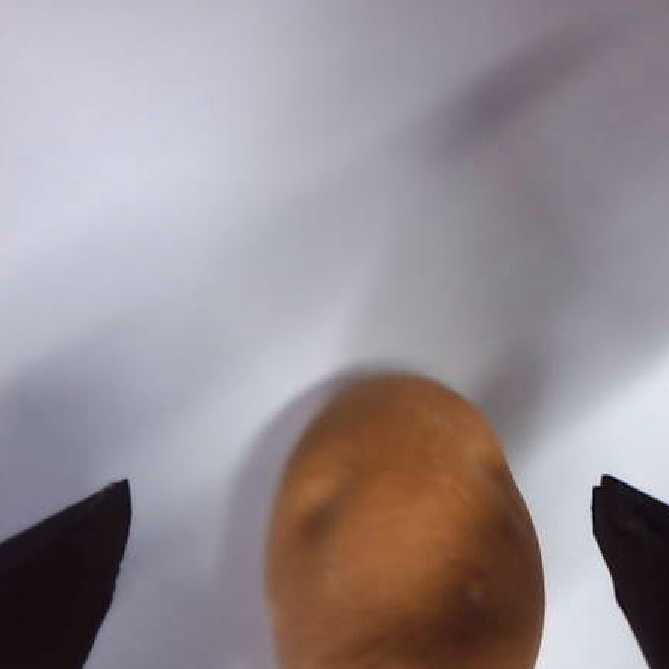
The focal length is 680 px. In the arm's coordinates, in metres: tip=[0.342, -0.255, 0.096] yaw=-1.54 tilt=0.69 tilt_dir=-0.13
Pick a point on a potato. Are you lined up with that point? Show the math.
Potato: at (402, 551)
Spot straight below the gripper: (351, 515)
Error right in the picture ~ 0.011 m
Error up in the picture ~ -0.007 m
Picture right, in the arm's axes = (cos(yaw), sin(yaw)) = (cos(-1.54), sin(-1.54)) = (0.031, -1.000)
Picture up, in the arm's axes = (-sin(yaw), cos(yaw)) = (1.000, 0.031)
Move = error right * picture right + error up * picture up = 0.011 * (0.031, -1.000) + (-0.007) * (1.000, 0.031) = (-0.007, -0.011) m
Target = tip + move = (0.342, -0.255) + (-0.007, -0.011) = (0.335, -0.266) m
Distance to move = sqrt((-0.007)**2 + (-0.011)**2) = 0.013 m
Lined up (within 0.02 m)? 0.013 < 0.02, so yes
